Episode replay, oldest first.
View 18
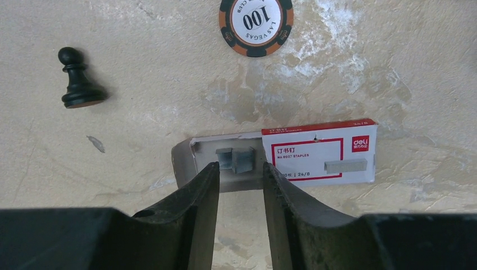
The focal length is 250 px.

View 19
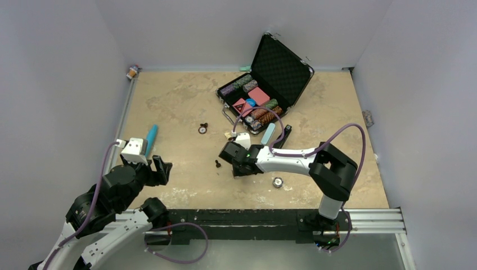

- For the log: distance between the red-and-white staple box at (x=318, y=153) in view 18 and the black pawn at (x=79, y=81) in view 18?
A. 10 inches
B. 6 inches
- B. 6 inches
